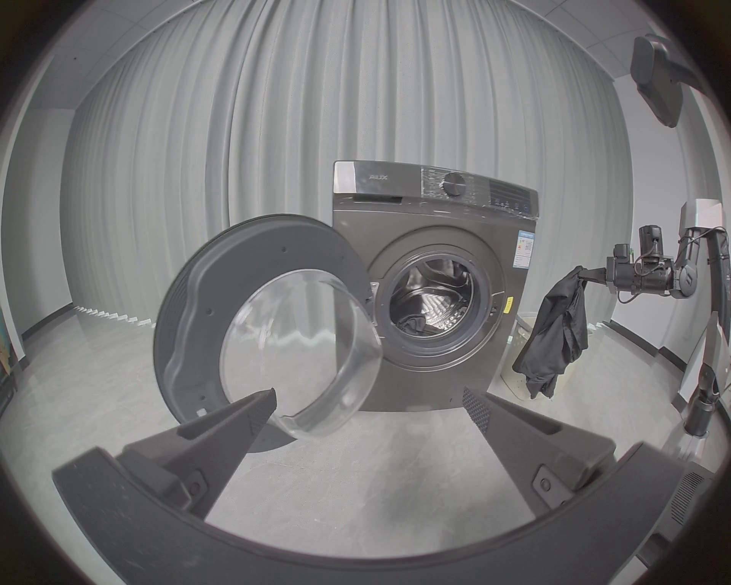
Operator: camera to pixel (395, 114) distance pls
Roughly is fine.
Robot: Around 818 mm.
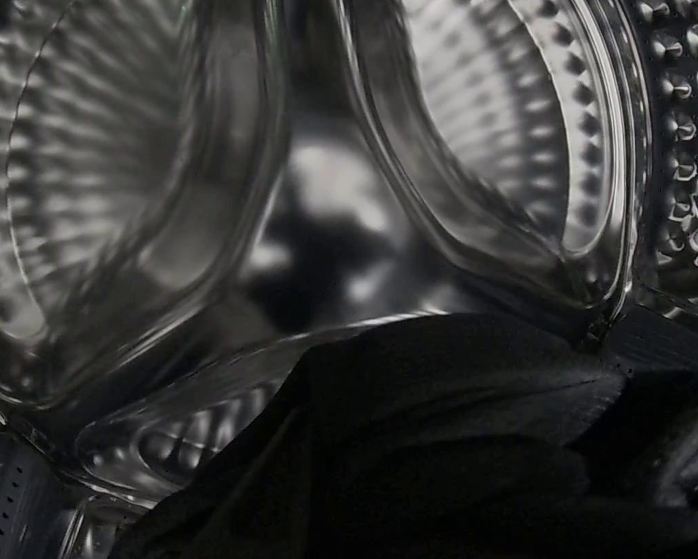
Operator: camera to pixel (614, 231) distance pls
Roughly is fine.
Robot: Around 241 mm.
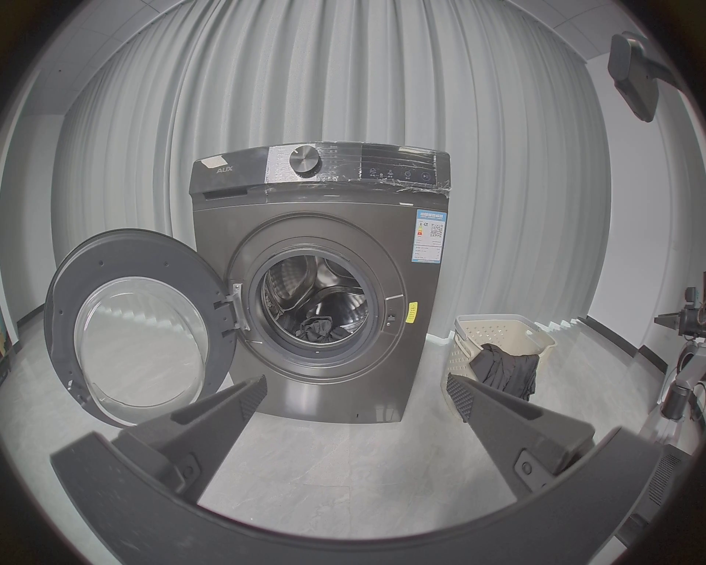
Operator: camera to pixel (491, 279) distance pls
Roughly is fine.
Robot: Around 1026 mm.
